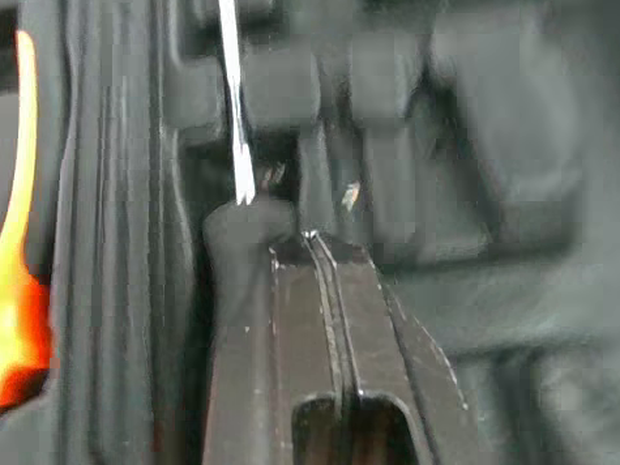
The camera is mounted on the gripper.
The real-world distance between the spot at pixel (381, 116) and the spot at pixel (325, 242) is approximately 3.2 centimetres.
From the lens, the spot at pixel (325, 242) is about 12.3 centimetres away.
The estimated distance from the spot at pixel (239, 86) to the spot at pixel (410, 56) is 3.8 centimetres.
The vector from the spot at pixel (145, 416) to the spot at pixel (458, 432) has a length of 5.4 centimetres.
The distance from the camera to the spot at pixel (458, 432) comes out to 6.8 centimetres.
